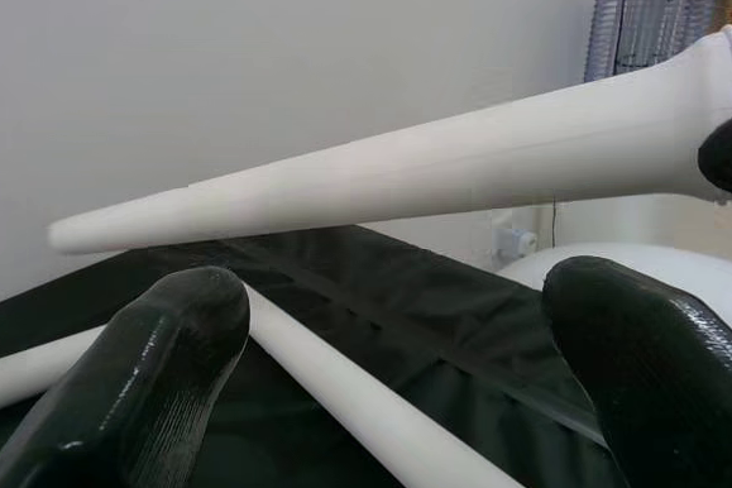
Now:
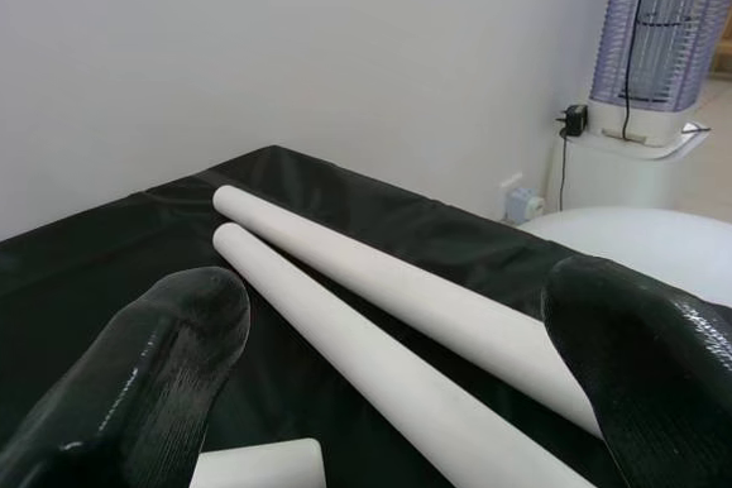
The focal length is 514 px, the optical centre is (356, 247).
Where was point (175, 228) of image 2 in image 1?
hidden
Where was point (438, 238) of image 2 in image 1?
[428, 288]
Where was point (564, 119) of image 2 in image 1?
hidden
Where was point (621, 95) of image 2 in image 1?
hidden
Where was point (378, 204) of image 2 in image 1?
[371, 254]
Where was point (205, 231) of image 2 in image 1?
hidden
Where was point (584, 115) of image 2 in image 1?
hidden
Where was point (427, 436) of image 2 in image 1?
out of view
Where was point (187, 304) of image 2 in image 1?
on the gripper
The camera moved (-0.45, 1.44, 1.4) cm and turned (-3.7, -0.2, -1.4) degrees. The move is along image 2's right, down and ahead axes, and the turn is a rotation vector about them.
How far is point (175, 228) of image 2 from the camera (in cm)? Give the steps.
Match in image 1: hidden, so can't triangulate
Depth by eye: about 41.9 cm
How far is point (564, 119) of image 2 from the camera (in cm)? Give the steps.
Match in image 1: hidden, so can't triangulate
Depth by eye: about 103.6 cm
